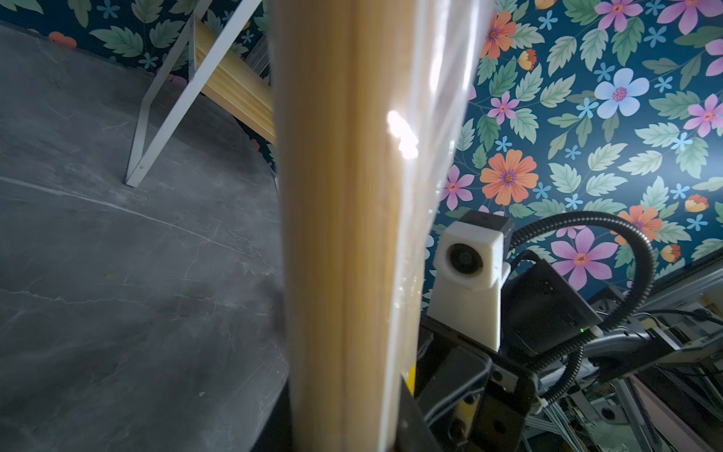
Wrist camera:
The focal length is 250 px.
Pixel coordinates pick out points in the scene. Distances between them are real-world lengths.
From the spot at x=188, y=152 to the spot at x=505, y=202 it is 68.9 cm.
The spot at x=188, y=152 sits 44.6 cm from the camera.
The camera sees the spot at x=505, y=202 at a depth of 61.1 cm.
